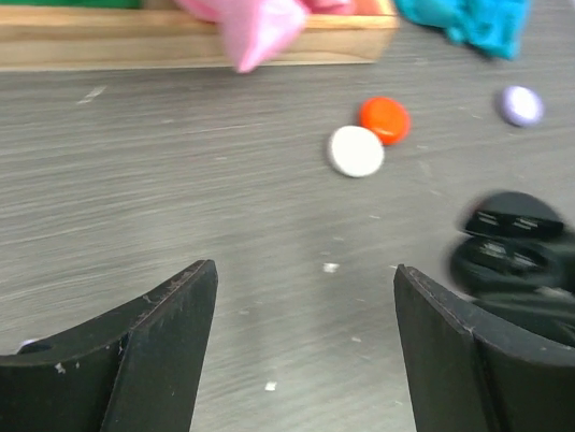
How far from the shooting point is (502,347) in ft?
0.241

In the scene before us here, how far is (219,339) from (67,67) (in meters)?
0.248

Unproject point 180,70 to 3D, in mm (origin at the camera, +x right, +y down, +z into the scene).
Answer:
(-95, -129, 380)

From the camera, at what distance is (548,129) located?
0.499m

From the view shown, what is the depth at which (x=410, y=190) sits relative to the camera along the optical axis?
1.334ft

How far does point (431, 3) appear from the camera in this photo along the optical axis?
1.517 feet

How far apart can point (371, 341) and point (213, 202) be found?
17.3cm

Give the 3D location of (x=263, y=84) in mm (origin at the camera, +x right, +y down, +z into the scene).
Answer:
(-22, -124, 400)

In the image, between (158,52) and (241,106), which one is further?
(241,106)

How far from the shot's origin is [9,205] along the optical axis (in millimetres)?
304

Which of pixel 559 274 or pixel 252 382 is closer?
pixel 559 274

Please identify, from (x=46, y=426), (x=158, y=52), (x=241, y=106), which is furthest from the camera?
(x=241, y=106)

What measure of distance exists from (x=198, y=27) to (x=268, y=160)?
0.393 feet

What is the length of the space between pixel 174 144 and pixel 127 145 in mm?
36

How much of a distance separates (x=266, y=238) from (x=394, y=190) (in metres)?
0.139

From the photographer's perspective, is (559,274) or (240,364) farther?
(240,364)

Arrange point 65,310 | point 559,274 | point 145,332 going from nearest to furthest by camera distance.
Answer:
1. point 145,332
2. point 559,274
3. point 65,310

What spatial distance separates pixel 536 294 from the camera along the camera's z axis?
0.179 metres

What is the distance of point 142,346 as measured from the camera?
0.281ft

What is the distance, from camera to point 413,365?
120 mm

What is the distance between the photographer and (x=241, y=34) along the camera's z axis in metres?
0.279

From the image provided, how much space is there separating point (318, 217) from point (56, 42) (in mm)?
242

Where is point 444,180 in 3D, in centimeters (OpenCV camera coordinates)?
(16.1, -3.7, 42.4)
